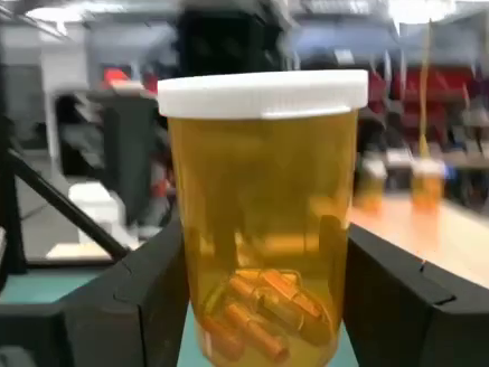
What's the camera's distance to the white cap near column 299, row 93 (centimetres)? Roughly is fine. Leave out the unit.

7

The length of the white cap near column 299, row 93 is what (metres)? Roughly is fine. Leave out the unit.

0.04

